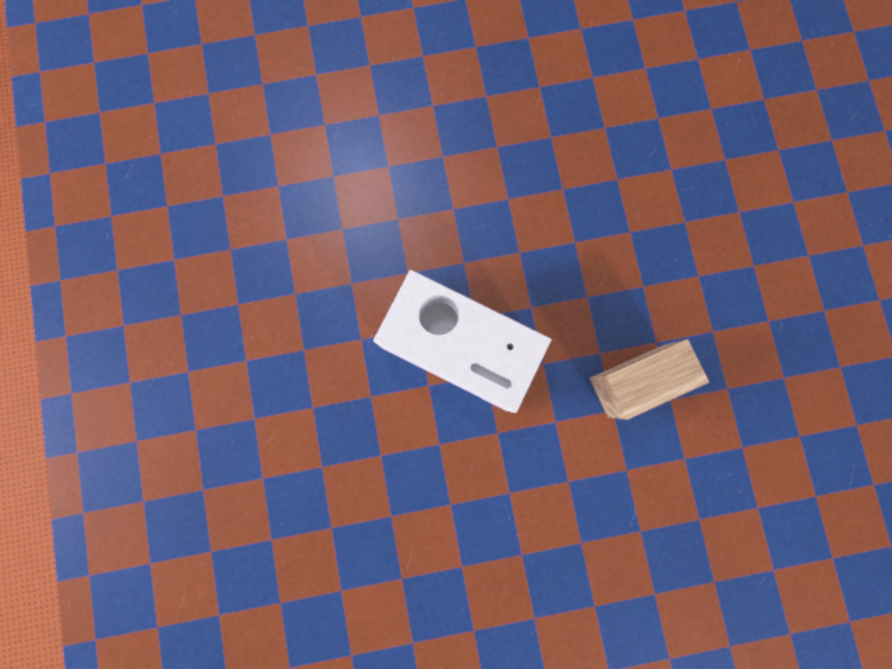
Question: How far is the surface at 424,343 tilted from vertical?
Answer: ~90°

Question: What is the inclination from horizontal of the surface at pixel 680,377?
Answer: ~0°

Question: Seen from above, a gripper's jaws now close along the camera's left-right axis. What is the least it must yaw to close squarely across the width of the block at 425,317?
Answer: ~64°

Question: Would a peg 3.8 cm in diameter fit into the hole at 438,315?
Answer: no

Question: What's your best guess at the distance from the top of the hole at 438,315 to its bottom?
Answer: ~2.6 cm

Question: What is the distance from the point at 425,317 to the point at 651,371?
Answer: ~15.6 cm

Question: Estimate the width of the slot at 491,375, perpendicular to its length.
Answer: ~0.6 cm

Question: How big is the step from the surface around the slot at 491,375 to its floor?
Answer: ~0.7 cm

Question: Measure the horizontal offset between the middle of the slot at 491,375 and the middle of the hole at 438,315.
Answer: ~5.2 cm

